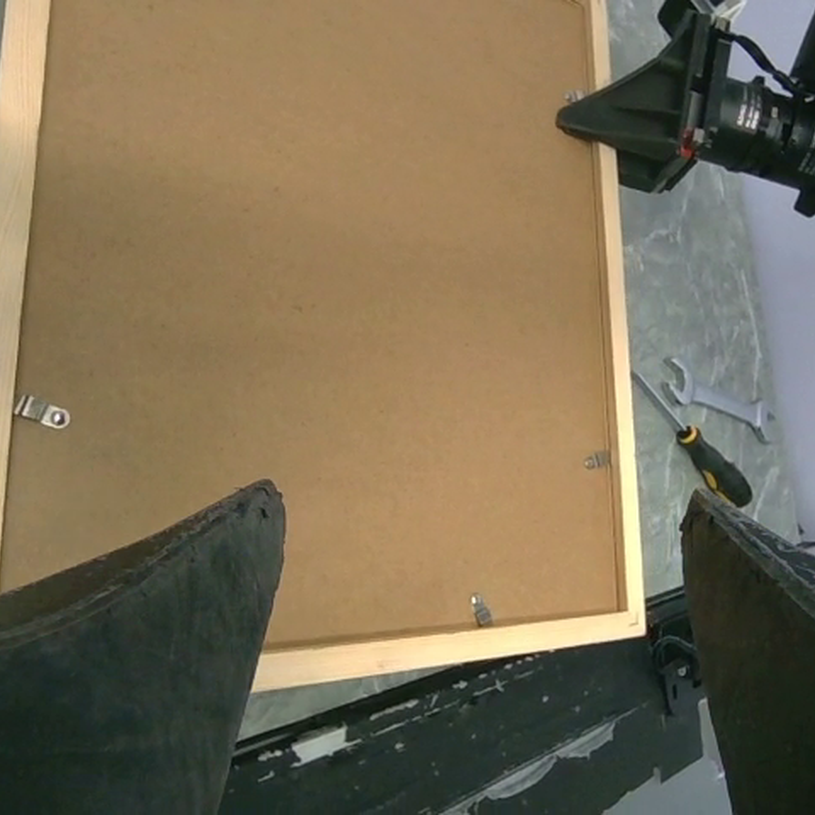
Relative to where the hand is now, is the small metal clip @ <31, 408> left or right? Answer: Left.
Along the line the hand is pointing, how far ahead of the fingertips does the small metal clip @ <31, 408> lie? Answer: 91 mm.
